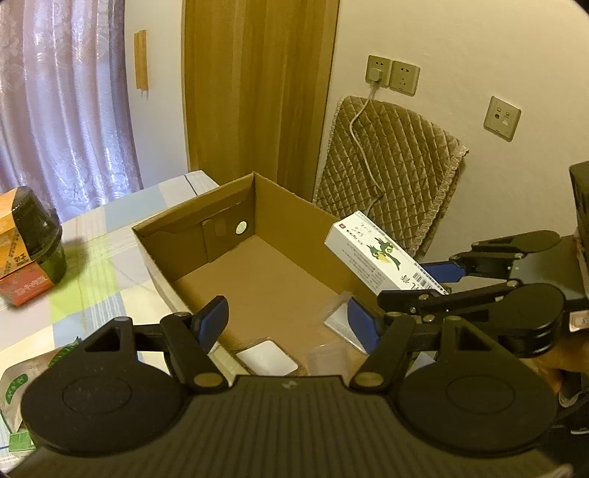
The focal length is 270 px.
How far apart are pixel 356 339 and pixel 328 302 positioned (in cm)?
7.5

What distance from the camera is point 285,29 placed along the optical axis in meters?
0.593

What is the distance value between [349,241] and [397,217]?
1.883ft

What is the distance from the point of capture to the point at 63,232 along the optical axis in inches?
17.76

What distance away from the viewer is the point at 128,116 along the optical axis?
3.619 feet

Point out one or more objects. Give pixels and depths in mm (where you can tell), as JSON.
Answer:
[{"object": "chequered tablecloth", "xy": [92, 265], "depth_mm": 402}, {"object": "orange label", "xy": [11, 241]}, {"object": "open cardboard box", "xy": [206, 217], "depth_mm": 390}, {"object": "quilted chair", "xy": [390, 166], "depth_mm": 708}, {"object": "carton", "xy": [376, 254], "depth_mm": 215}, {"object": "leaf-print pouch", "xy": [22, 371]}]

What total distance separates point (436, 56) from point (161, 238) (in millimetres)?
737

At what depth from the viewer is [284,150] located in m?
0.856

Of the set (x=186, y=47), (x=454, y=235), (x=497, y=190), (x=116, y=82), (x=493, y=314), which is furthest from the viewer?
(x=116, y=82)

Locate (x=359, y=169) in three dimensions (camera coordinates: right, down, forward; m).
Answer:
(0.205, -0.189, 0.791)

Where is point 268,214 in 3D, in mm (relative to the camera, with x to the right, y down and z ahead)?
(-37, -30, 448)

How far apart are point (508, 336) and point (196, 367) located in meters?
0.135

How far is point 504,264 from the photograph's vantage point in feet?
0.510

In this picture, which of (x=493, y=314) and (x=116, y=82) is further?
(x=116, y=82)

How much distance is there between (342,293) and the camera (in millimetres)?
399

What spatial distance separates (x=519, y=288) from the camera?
0.114 metres

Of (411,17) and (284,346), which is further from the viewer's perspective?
(411,17)

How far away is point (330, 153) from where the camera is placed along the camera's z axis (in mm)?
851
